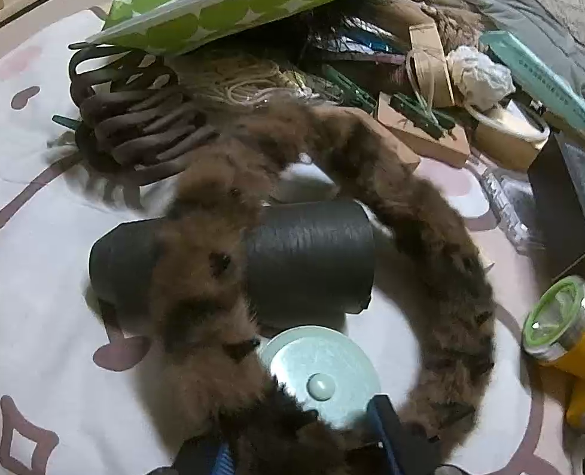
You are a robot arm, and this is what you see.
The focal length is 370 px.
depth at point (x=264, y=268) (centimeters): 12.6
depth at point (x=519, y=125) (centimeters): 25.8
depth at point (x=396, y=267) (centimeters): 17.6
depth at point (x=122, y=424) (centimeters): 10.3
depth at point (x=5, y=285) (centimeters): 11.9
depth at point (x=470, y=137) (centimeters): 28.6
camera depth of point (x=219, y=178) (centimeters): 11.8
